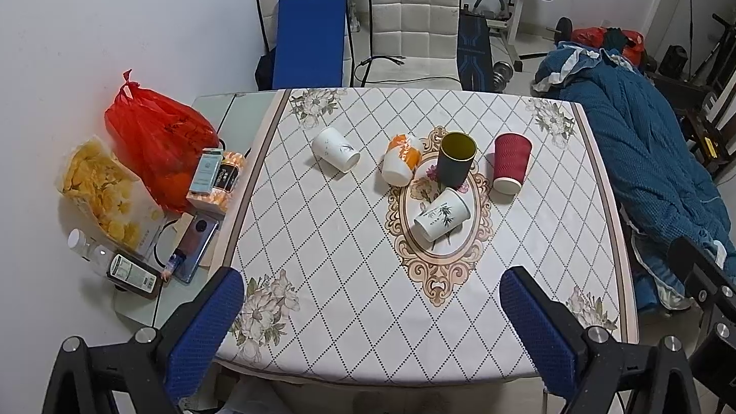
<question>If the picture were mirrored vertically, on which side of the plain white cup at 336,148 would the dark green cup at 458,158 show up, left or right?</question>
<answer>Right.</answer>
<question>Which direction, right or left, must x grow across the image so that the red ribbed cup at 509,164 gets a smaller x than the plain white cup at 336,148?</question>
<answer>Left.</answer>
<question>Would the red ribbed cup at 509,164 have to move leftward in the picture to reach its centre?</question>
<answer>Yes.</answer>
